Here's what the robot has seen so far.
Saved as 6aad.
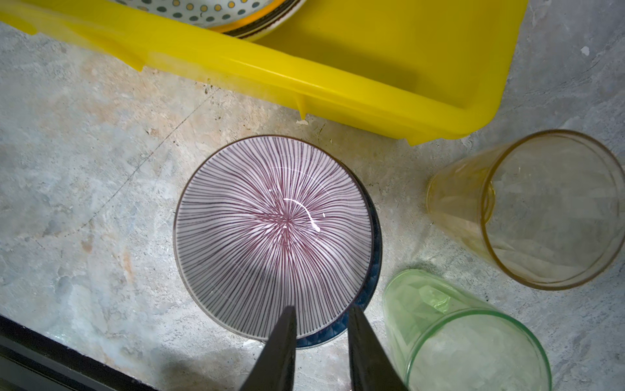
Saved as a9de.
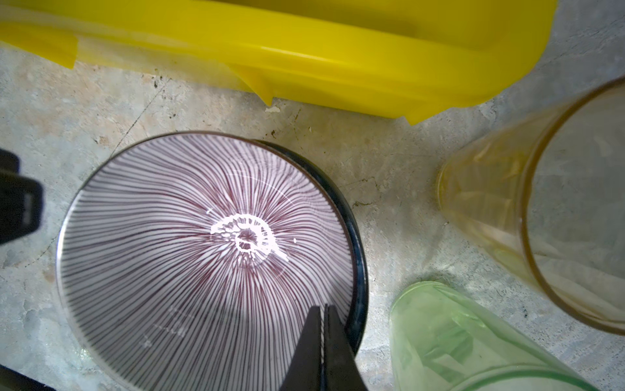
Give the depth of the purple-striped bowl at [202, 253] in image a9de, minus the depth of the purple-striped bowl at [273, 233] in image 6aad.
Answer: -4.6 centimeters.
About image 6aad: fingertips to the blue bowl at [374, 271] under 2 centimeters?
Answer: No.
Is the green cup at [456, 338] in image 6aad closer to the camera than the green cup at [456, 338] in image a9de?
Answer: No.
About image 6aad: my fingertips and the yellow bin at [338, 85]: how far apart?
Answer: Approx. 10.3 centimeters.
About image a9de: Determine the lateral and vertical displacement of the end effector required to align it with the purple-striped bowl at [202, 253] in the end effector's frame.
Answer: 6.5 centimeters to the left, 0.3 centimeters up.
